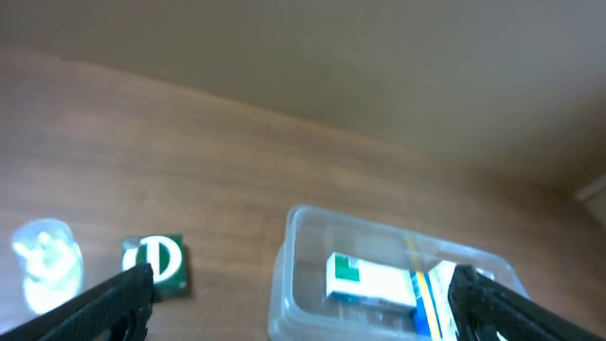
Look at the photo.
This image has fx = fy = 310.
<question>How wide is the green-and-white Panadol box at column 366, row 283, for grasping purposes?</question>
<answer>~5.3 cm</answer>
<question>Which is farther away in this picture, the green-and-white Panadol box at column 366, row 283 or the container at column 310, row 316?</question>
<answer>The green-and-white Panadol box</answer>
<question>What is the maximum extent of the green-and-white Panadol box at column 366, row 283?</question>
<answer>~12.1 cm</answer>
